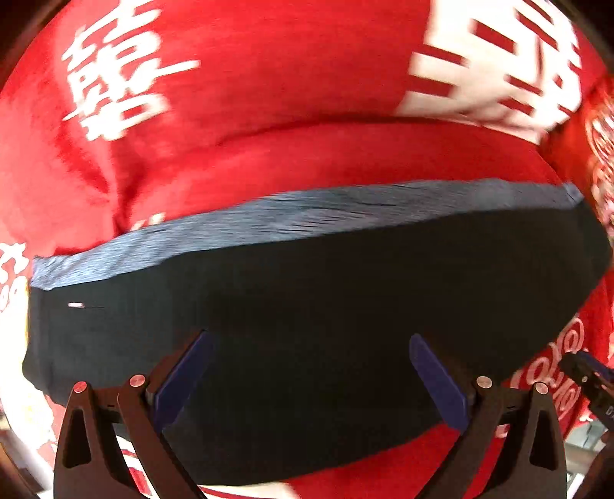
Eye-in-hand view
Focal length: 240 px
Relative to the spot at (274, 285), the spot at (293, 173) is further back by 1.1 inches.
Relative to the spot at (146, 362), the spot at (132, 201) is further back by 1.9 inches.
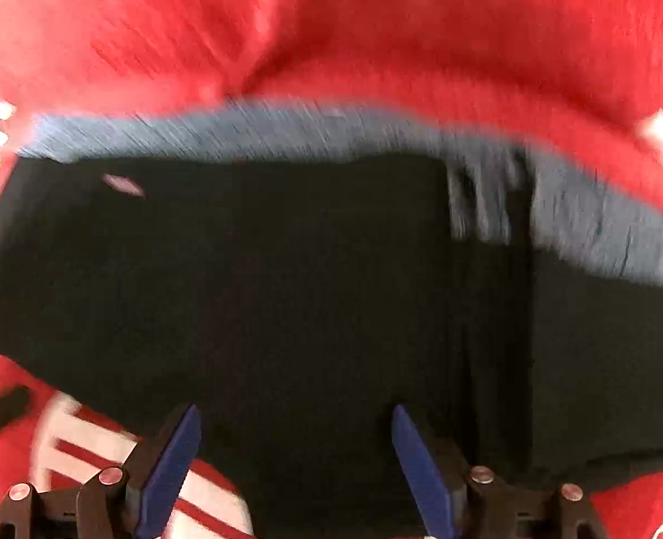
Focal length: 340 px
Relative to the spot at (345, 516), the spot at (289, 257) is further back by 1.6 inches.
